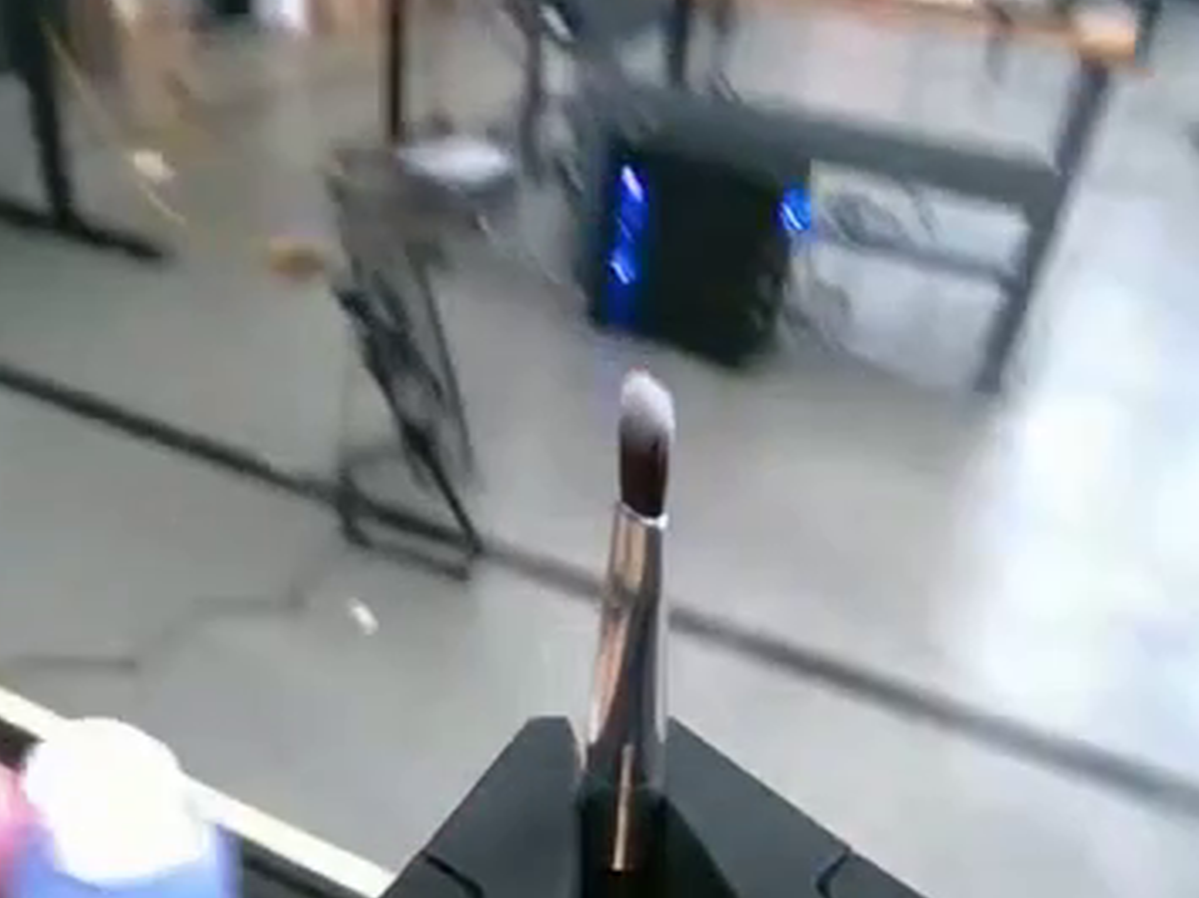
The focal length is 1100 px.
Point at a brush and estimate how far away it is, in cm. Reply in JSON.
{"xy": [626, 724], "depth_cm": 9.1}
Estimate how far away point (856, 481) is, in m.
2.366
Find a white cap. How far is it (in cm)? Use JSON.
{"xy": [123, 818], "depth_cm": 23.9}
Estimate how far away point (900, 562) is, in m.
2.141
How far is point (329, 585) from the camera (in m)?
1.935
